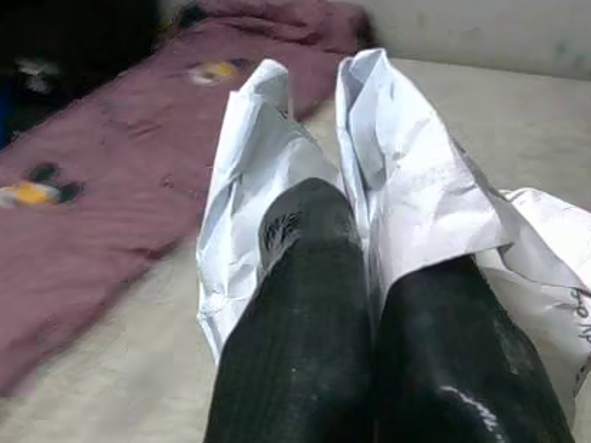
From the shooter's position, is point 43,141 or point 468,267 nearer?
point 468,267

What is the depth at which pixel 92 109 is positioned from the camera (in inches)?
41.70

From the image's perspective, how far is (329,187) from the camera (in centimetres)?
9.5

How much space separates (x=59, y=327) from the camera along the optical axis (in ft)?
2.122

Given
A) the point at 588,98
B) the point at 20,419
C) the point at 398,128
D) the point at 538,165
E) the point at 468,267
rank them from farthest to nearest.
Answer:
the point at 588,98 → the point at 538,165 → the point at 20,419 → the point at 398,128 → the point at 468,267

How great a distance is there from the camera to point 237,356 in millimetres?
63

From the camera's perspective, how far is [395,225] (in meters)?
0.076

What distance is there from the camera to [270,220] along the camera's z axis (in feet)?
0.299

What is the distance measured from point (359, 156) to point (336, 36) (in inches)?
45.05

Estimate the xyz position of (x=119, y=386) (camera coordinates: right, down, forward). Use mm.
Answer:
(-175, 164, 600)

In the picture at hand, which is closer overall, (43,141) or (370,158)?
(370,158)

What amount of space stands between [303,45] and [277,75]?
1159 mm

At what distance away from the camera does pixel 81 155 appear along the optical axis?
0.939 m

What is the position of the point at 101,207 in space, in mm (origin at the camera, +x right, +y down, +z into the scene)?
(-273, -21, 832)

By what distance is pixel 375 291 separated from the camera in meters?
0.076

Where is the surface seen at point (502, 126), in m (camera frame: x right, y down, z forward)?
(0.352, -0.161, 0.975)

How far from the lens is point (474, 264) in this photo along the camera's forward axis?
0.231ft

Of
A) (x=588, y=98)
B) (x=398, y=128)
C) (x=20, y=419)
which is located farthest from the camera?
(x=588, y=98)

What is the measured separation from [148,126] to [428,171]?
0.960m

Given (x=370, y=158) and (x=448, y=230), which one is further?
(x=370, y=158)

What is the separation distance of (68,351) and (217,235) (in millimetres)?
594

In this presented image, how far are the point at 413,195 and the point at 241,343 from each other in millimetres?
30

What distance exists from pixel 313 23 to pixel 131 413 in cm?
89.9
